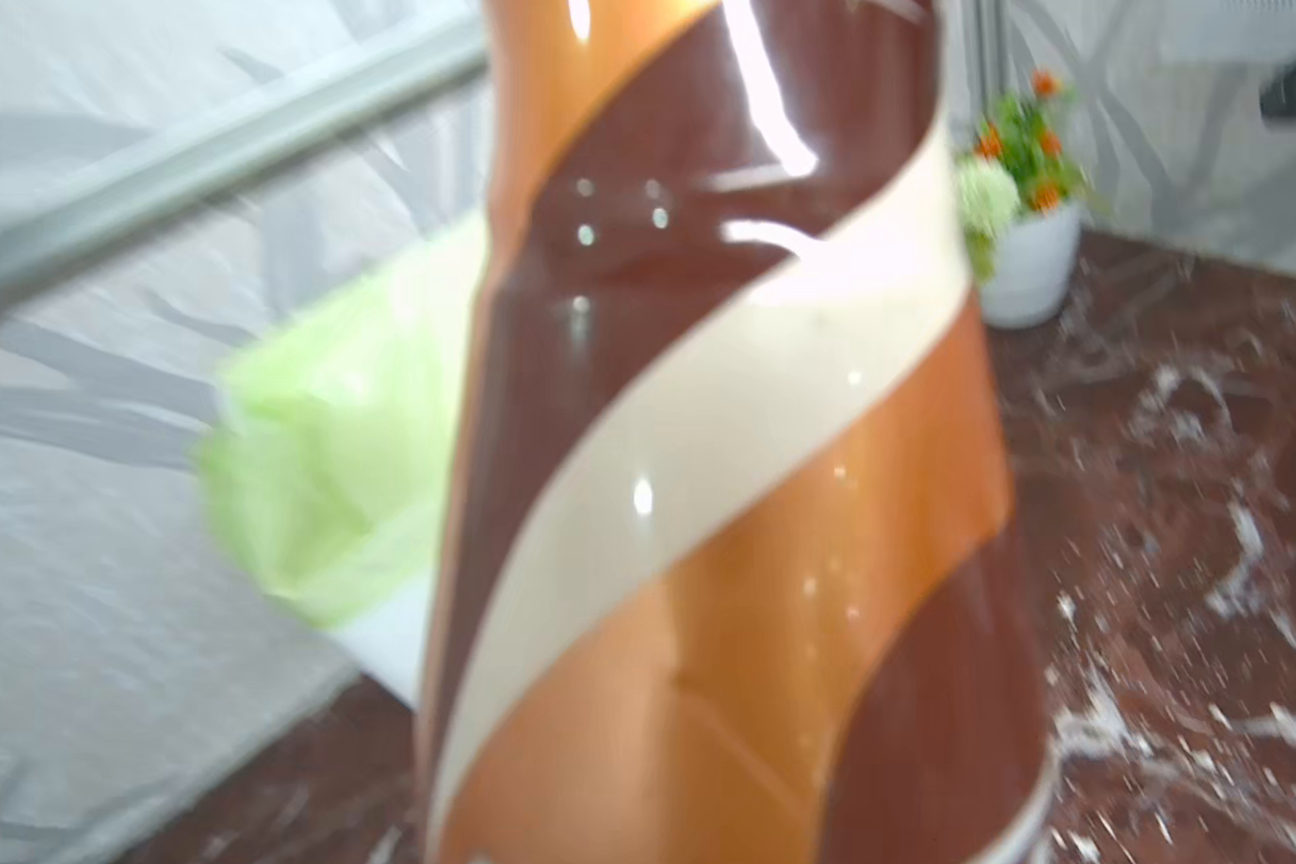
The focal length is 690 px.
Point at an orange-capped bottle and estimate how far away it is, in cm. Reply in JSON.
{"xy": [620, 826], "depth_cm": 5.9}
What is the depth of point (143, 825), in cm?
57.1
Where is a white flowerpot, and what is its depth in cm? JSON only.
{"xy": [1021, 295], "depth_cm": 65.6}
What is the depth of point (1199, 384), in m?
0.567
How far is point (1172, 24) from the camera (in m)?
0.555
